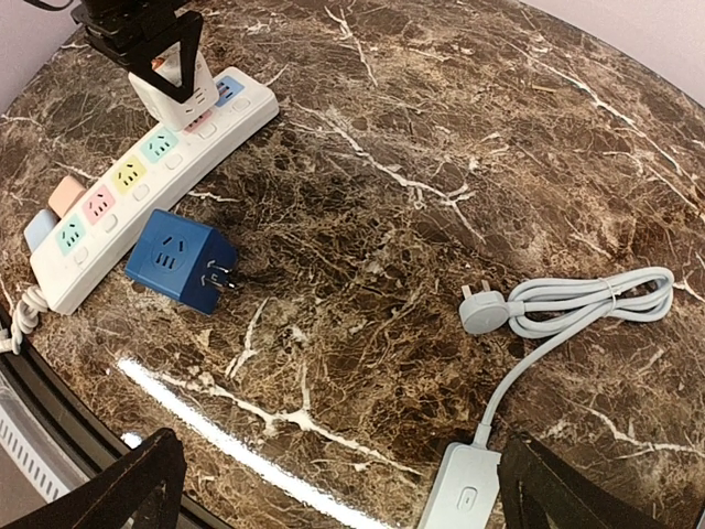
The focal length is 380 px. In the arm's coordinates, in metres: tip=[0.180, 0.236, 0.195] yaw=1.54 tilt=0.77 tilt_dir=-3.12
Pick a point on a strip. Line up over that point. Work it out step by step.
Strip: at (138, 171)
Going straight down, the gripper lands at: (356, 414)
Offset right in the picture ≈ -0.203 m
Offset up in the picture ≈ 0.206 m
Picture right, in the arm's axes = (cos(yaw), sin(yaw)) = (cos(1.54), sin(1.54)) = (0.031, 1.000)
Picture up, in the arm's axes = (-sin(yaw), cos(yaw)) = (-1.000, 0.031)
Move = offset right · picture right + offset up · picture up = -0.203 · (0.031, 1.000) + 0.206 · (-1.000, 0.031) = (-0.212, -0.197) m
Goal = tip + move = (0.180, 0.236) + (-0.212, -0.197) = (-0.032, 0.039) m
Length of the move = √((-0.212)² + (-0.197)²) = 0.289 m
Lined up before the move (within 0.02 m)? 0.289 ≥ 0.02, so no
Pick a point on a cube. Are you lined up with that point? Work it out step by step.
Cube: at (165, 108)
Going straight down, the gripper lands at: (356, 414)
Offset right in the picture ≈ -0.155 m
Offset up in the picture ≈ 0.233 m
Picture right, in the arm's axes = (cos(yaw), sin(yaw)) = (cos(1.54), sin(1.54)) = (0.031, 1.000)
Picture up, in the arm's axes = (-sin(yaw), cos(yaw)) = (-1.000, 0.031)
Move = offset right · picture right + offset up · picture up = -0.155 · (0.031, 1.000) + 0.233 · (-1.000, 0.031) = (-0.238, -0.148) m
Goal = tip + move = (0.180, 0.236) + (-0.238, -0.148) = (-0.058, 0.088) m
Length of the move = √((-0.238)² + (-0.148)²) = 0.280 m
Lined up (within 0.02 m)? 0.280 ≥ 0.02, so no
